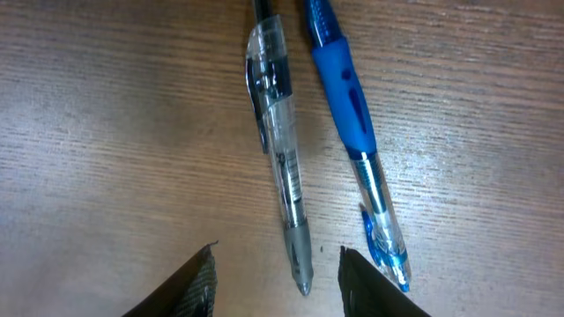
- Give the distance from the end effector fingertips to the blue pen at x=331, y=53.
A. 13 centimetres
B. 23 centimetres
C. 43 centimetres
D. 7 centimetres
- D
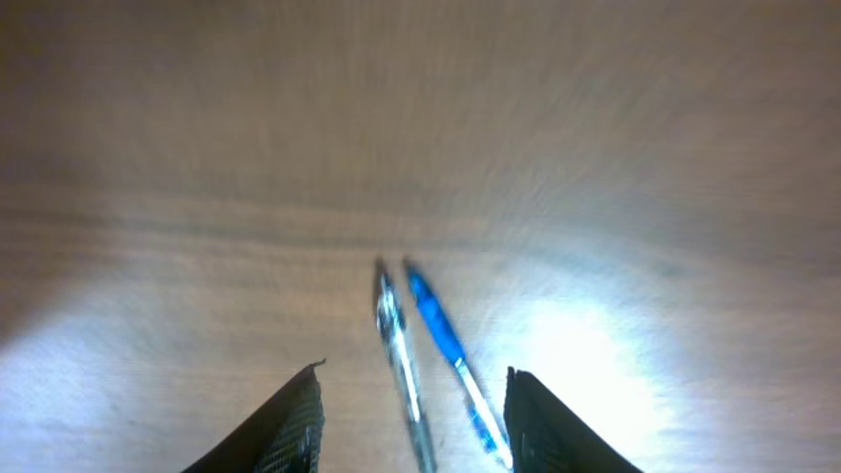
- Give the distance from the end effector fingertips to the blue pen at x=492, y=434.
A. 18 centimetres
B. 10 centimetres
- A
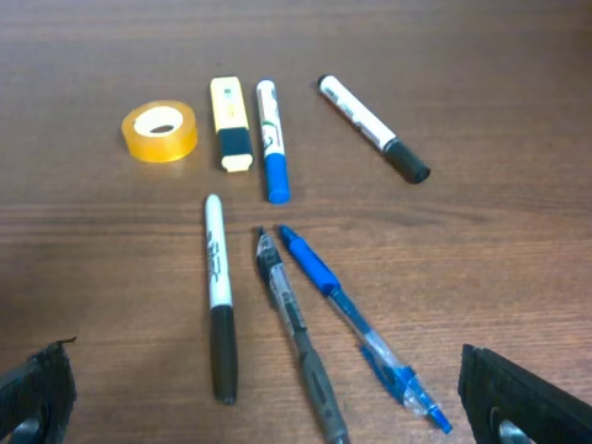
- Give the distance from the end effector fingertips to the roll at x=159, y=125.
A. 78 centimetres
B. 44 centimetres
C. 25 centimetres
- C
